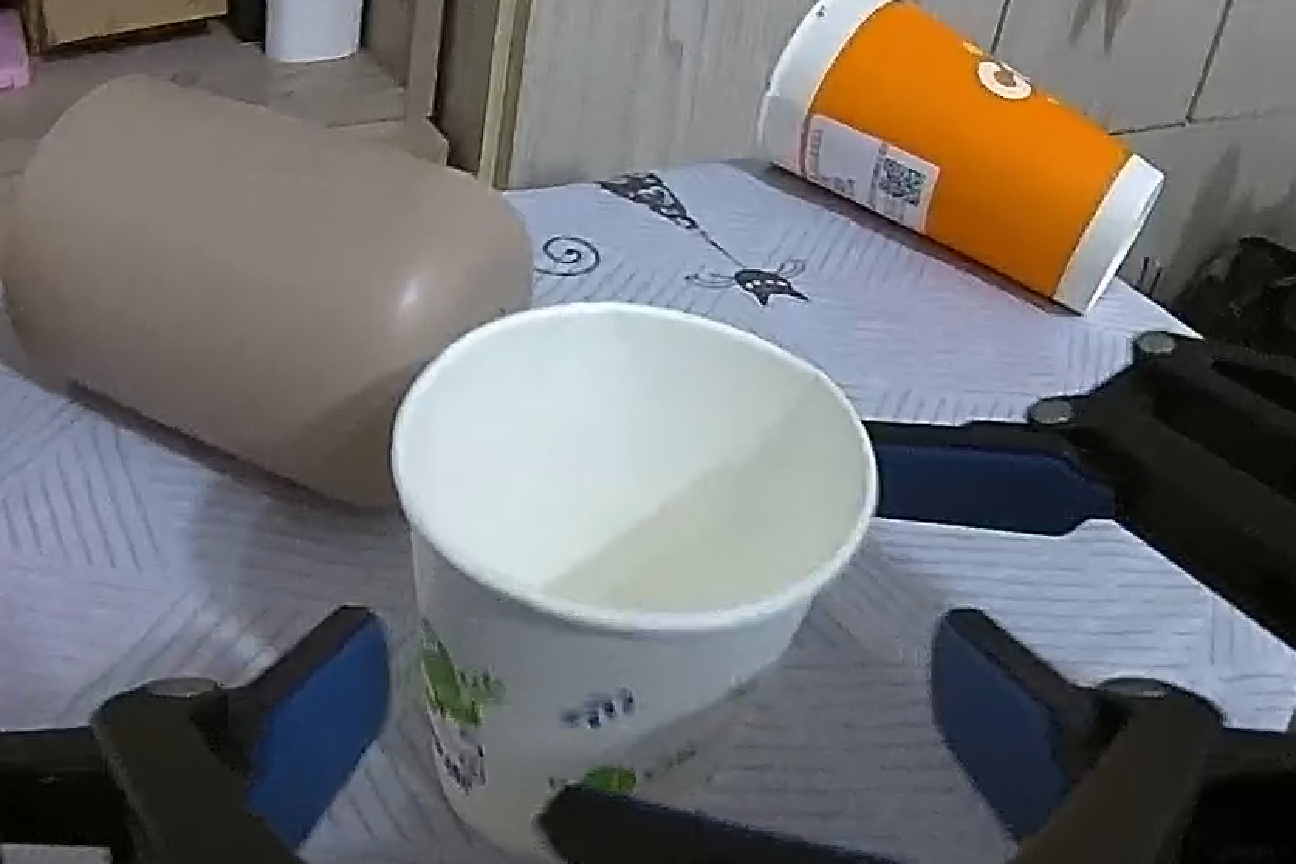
Pushing the white paper cup seen at column 621, row 547 to the orange cup seen at column 957, row 141 moves it, in depth from the camera, farther
the orange cup seen at column 957, row 141 is the destination; in depth from the camera, the taupe cup seen at column 262, row 287 goes farther
The vertical direction in the picture that takes the orange cup seen at column 957, row 141 to the taupe cup seen at column 262, row 287 is down.
For the white paper cup seen at column 621, row 547 to get to the taupe cup seen at column 262, row 287, it must be dragged across the image to the left.
Left/right direction to push the orange cup seen at column 957, row 141 to the white paper cup seen at column 621, row 547: left.
